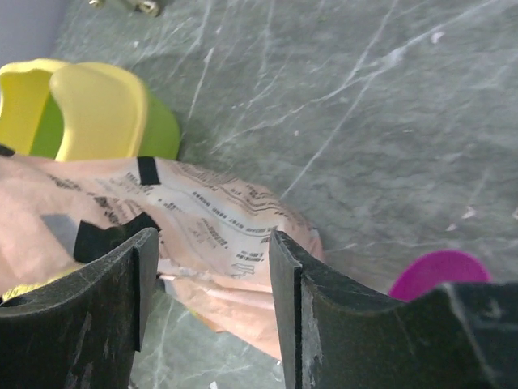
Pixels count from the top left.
### In gripper-forward terms, how far away is the magenta scoop seen at (441, 267) from the tips in cm? Tell me briefly.
2.3cm along the approach axis.

### sideways move needed to align with the magenta scoop seen at (441, 267) in cm? Tell me briefly.
Maybe 13.9cm right.

